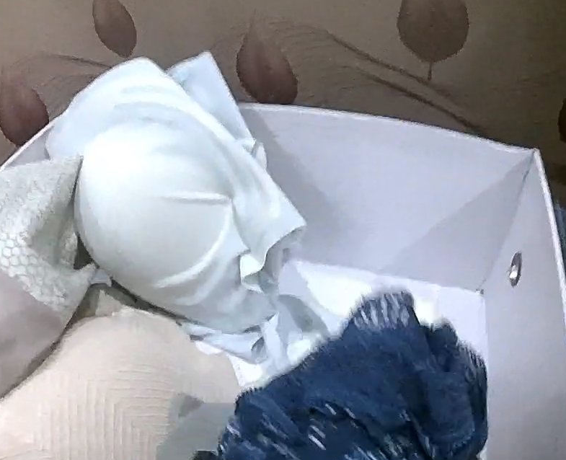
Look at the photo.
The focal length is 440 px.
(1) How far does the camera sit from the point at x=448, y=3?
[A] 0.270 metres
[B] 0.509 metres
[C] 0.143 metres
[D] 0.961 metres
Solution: [A]
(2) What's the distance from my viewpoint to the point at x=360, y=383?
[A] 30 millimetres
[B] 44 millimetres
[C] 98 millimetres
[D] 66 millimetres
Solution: [C]
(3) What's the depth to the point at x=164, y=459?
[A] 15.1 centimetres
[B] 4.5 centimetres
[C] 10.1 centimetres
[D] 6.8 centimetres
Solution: [A]
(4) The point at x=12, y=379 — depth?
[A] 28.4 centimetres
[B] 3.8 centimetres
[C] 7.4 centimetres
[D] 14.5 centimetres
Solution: [D]
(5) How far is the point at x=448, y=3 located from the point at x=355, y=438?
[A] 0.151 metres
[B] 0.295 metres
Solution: [B]
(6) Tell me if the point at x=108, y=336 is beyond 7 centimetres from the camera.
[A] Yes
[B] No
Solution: [A]
